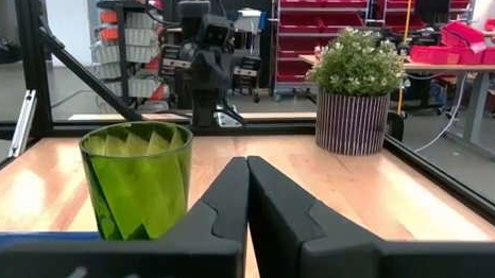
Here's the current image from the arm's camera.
| the potted plant at (356, 72) major axis length | 9 inches |
| object width the potted plant at (356, 72) | 6 inches |
